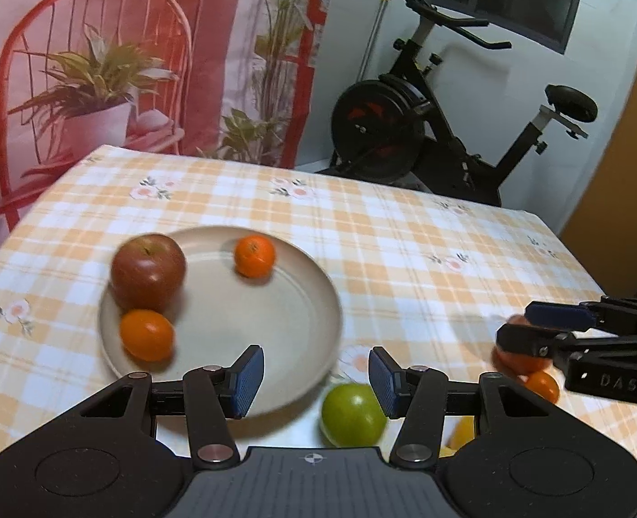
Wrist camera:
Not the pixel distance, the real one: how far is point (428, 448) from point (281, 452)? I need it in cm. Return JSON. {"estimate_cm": 3.0}
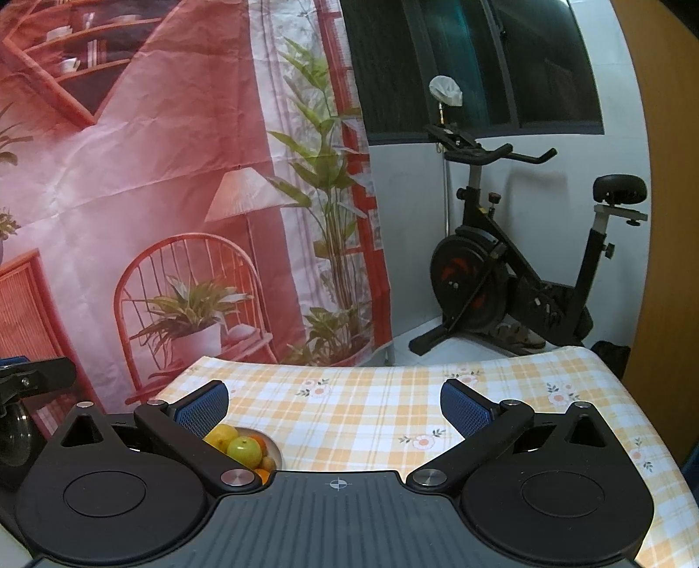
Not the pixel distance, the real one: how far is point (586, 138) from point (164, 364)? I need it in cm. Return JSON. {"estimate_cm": 168.3}
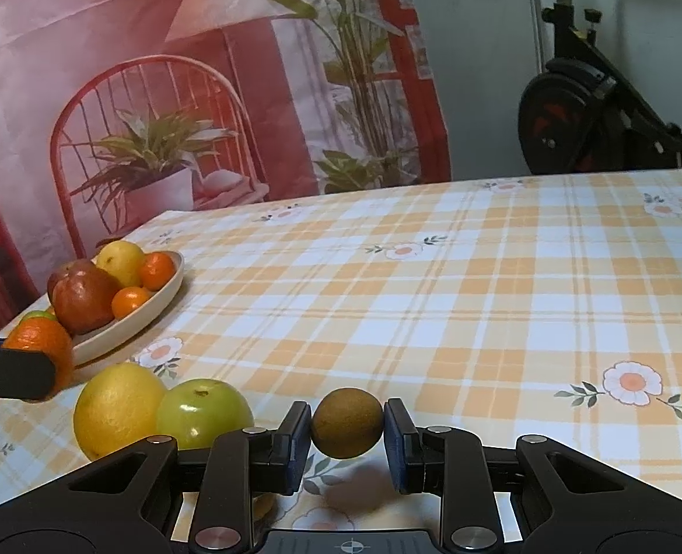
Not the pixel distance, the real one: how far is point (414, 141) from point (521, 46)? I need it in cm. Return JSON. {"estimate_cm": 80.3}
